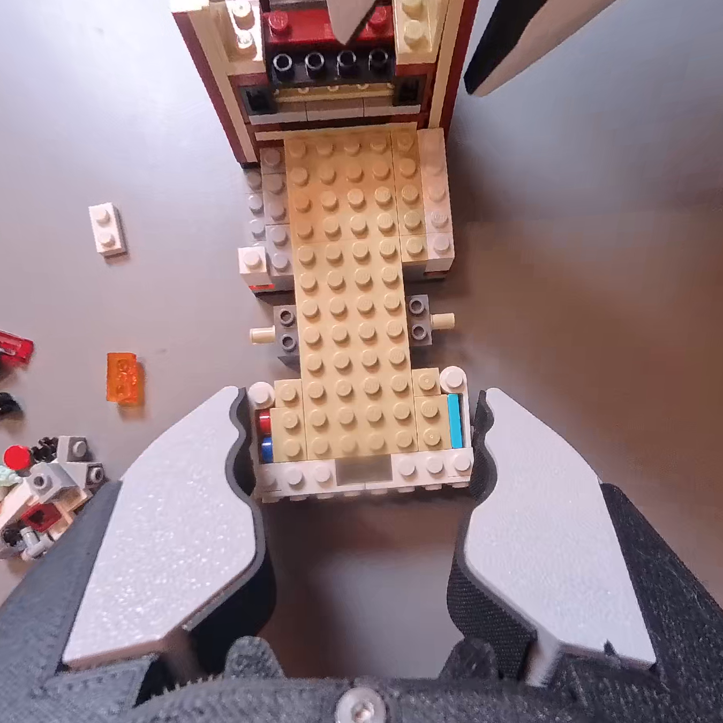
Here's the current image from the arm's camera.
sensor-to-spot at pixel 57,91 distance	16.5 cm
sensor-to-spot at pixel 525,617 distance	6.0 cm
sensor-to-spot at pixel 78,600 distance	6.2 cm
